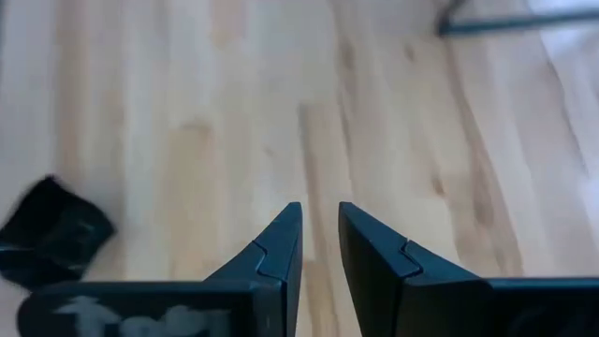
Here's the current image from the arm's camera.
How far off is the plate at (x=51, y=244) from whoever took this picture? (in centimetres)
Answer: 28.1 centimetres
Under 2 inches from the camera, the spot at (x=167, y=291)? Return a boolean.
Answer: True
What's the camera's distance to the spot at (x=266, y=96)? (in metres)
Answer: 0.314 metres
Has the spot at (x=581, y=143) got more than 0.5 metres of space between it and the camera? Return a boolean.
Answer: False
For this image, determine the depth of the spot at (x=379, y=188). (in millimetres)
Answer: 294 millimetres
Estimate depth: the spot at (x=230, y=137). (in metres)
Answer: 0.305 metres
